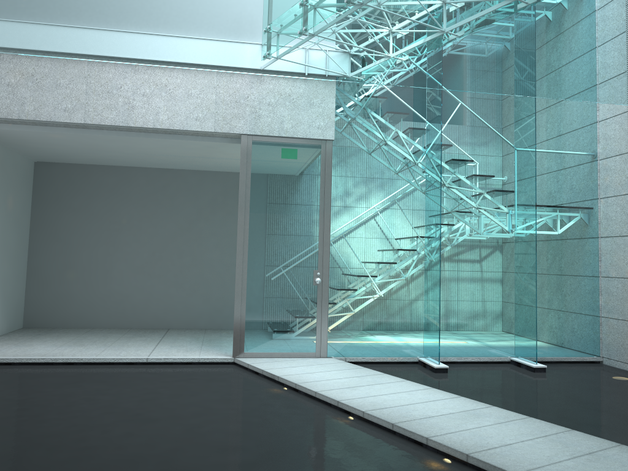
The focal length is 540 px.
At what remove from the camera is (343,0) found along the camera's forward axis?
208cm

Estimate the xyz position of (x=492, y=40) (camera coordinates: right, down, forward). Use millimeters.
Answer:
(714, -705, 2172)

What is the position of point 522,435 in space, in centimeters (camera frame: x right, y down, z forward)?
(111, 116, 289)

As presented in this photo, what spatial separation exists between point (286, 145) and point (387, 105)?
108 centimetres

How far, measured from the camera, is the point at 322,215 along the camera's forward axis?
514 cm

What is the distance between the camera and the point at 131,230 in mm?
6745

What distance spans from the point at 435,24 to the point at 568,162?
408 centimetres

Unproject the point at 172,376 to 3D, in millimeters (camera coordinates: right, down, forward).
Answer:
(-1129, 1275, 4342)

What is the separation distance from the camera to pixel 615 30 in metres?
2.27

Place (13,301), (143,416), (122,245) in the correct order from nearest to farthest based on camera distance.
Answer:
(143,416), (13,301), (122,245)

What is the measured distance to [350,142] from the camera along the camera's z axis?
17.2 ft

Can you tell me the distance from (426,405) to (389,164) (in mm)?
2508

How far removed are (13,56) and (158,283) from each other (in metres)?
3.07

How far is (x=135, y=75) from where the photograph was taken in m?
4.92

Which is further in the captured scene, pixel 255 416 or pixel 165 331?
pixel 165 331

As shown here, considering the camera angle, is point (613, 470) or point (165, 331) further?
point (165, 331)

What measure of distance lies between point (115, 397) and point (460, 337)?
10.5ft

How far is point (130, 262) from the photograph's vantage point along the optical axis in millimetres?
6712

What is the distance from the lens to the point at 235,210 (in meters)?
6.97

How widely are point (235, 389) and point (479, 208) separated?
2.96 m

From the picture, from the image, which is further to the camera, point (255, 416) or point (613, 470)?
point (255, 416)

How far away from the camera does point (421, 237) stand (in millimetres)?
5285

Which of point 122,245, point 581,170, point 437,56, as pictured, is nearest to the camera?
point 437,56
